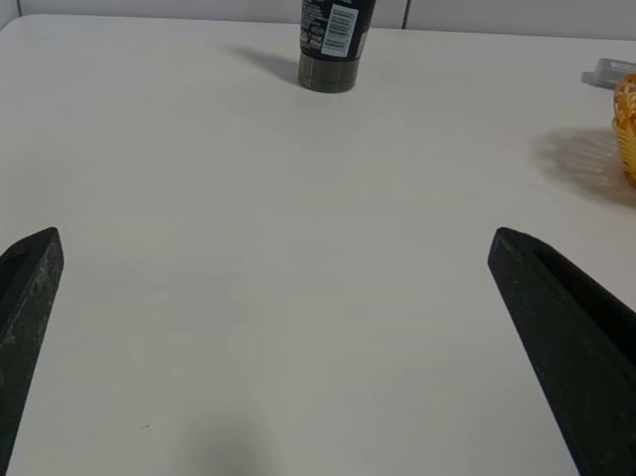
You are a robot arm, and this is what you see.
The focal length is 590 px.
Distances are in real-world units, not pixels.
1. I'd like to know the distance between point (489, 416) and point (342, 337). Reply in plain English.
6.8 centimetres or so.
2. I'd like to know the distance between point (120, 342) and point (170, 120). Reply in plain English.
22.0 centimetres or so.
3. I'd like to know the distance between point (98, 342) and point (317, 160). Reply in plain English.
20.4 centimetres or so.
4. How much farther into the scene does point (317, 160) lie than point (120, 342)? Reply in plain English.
I'd say 14.9 centimetres.
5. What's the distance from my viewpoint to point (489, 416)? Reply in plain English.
Looks like 24.7 centimetres.
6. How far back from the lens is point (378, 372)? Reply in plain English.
That's 25.7 centimetres.
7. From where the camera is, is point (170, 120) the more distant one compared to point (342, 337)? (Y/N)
Y.
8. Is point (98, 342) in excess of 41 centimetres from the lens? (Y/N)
N.
